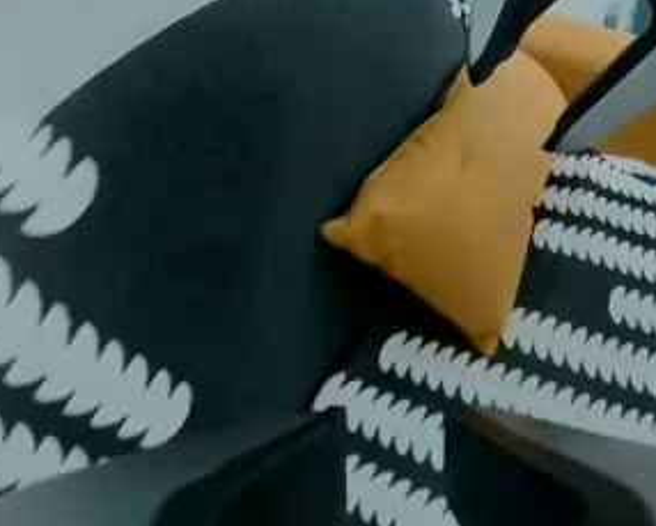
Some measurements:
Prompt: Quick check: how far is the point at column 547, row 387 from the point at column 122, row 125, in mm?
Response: Around 379 mm, point to point.

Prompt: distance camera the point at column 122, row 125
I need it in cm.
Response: Its depth is about 17.2 cm.

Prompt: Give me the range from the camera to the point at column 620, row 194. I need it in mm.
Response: About 345 mm from the camera.

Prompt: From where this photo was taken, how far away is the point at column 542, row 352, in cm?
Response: 28.9 cm, roughly.

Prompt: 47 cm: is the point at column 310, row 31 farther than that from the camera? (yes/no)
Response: no

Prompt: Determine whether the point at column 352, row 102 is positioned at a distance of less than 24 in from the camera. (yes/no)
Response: yes

